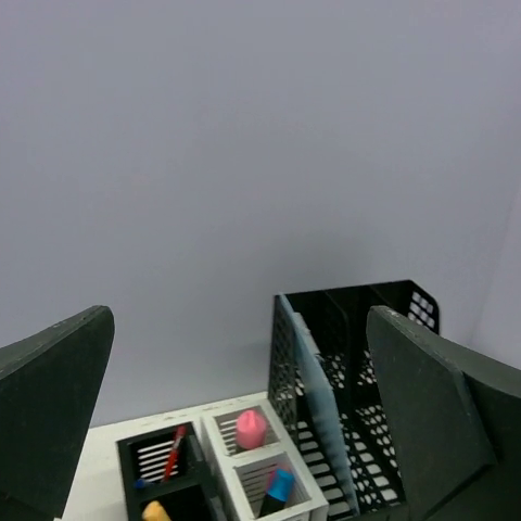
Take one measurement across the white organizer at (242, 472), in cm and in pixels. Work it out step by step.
True size ~ 11.4 cm
Opposite edges: (218, 484), (299, 453)
Size in the image = sqrt((299 - 218)**2 + (484 - 453)**2) = 87 px
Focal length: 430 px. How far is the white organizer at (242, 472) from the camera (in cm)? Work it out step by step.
Distance = focal length * true size / size in the image = 430 * 11.4 / 87 = 56.3 cm
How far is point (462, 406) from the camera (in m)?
0.081
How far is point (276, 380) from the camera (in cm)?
69.3
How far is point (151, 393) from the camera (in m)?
0.762
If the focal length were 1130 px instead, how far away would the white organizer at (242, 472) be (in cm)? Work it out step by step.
Distance = focal length * true size / size in the image = 1130 * 11.4 / 87 = 148.1 cm
